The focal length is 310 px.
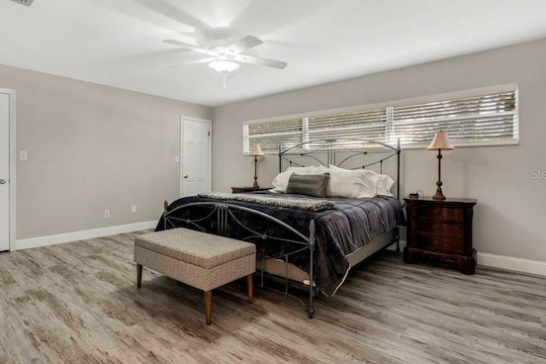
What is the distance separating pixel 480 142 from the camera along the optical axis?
3537mm

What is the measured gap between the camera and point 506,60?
336cm

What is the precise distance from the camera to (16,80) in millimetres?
4104

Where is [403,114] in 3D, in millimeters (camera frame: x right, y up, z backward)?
(1744, 911, -4115)

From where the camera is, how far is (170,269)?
99.6 inches

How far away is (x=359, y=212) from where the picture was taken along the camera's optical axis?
118 inches

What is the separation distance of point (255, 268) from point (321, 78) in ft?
10.1

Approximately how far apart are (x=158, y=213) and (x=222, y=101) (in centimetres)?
249

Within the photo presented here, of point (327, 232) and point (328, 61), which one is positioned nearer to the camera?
point (327, 232)

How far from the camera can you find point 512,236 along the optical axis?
3.39 m

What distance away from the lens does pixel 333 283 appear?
2366mm

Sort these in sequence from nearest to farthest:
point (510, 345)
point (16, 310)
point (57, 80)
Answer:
point (510, 345), point (16, 310), point (57, 80)

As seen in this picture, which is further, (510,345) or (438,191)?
(438,191)

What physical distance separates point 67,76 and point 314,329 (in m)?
4.81

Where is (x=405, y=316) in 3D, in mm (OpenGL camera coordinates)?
(1007, -1020, -2383)

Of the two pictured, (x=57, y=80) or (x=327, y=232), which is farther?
(x=57, y=80)

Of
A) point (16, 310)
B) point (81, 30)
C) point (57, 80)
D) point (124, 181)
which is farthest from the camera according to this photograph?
point (124, 181)

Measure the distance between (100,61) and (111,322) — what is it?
317cm

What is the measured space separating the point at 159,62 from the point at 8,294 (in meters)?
2.91

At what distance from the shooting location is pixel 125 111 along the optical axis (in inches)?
207

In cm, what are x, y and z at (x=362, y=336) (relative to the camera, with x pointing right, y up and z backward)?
(60, -103, -209)

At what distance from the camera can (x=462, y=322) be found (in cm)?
227

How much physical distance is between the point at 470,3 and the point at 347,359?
9.31 feet
